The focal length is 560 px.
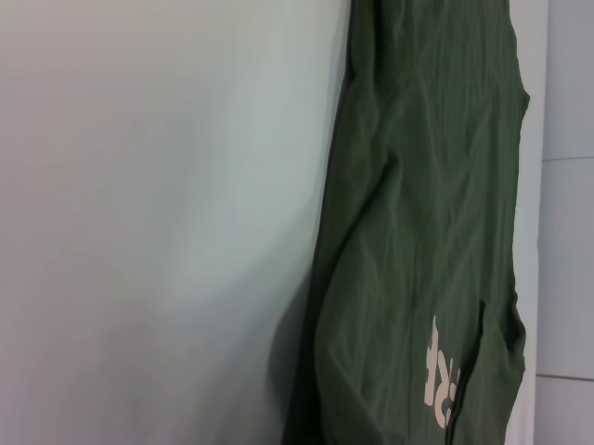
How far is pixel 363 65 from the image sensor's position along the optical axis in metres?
0.26

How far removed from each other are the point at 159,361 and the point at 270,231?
0.07 m

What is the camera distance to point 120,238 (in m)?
0.14

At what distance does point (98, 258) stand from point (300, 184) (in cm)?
10.5

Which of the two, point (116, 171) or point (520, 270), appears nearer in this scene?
point (116, 171)

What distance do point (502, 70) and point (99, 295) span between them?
59.0cm

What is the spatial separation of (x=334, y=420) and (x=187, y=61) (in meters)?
0.13

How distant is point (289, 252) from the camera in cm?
21.4

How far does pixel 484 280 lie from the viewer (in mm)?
510

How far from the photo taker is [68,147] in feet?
0.42

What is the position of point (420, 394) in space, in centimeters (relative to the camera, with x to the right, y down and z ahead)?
(7.8, 10.2, 34.3)

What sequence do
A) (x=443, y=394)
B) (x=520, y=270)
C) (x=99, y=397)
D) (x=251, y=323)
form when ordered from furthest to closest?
(x=520, y=270)
(x=443, y=394)
(x=251, y=323)
(x=99, y=397)

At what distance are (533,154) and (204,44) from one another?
81.8 centimetres

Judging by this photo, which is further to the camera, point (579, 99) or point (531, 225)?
point (579, 99)

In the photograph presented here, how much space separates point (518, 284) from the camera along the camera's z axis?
72.6 centimetres

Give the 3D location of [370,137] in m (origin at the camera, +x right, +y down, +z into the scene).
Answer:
(0.037, -0.041, 0.260)

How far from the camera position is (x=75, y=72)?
0.13 meters

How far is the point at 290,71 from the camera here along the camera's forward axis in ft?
0.72

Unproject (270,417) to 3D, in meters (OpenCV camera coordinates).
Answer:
(-0.007, 0.068, 0.200)

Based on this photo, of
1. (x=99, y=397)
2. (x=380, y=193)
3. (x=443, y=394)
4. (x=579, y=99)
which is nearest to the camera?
(x=99, y=397)

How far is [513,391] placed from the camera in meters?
0.53

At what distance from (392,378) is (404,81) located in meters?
0.15

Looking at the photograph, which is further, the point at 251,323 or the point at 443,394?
the point at 443,394
